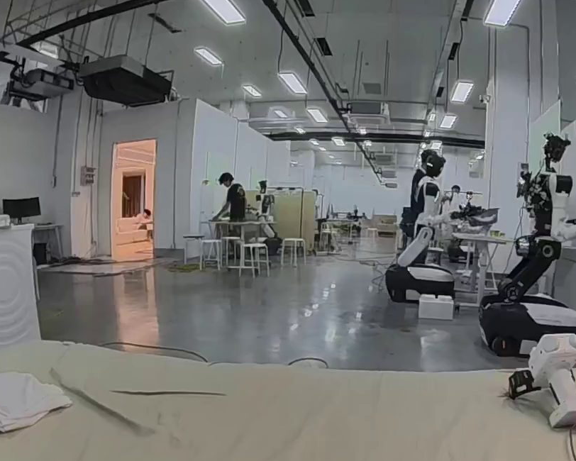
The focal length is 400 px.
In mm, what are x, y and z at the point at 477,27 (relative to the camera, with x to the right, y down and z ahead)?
(2889, -3557, 5771)

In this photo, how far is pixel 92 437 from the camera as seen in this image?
25.00 inches

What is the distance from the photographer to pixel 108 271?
6014mm

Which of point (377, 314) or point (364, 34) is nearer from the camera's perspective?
point (377, 314)

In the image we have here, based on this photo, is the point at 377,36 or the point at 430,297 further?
the point at 377,36

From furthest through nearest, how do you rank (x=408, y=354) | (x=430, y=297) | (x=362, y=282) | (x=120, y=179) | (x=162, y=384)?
1. (x=120, y=179)
2. (x=362, y=282)
3. (x=430, y=297)
4. (x=408, y=354)
5. (x=162, y=384)

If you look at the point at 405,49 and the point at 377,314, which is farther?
the point at 405,49

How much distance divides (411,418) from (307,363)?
68.11 inches

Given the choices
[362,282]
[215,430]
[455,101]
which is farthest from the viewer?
[455,101]

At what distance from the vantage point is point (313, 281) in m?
5.05

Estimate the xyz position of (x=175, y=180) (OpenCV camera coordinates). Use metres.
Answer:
(-2.078, -0.947, 7.350)

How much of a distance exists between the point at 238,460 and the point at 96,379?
0.53 m

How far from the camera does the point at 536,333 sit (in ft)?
6.95

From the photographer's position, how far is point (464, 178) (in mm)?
6637

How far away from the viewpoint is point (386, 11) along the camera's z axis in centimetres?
626.4

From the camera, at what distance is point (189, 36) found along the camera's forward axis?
23.061 feet

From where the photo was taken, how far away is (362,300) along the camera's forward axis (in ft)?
13.34

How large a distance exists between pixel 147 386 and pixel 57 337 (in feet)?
8.93

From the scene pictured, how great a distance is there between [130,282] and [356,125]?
4.86m

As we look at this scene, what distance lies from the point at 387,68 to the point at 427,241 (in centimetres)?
483.7

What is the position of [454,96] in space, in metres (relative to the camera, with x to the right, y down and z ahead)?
(2.836, -2.518, 6.653)

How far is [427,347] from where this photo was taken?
100.19 inches

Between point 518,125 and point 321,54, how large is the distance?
4.10m
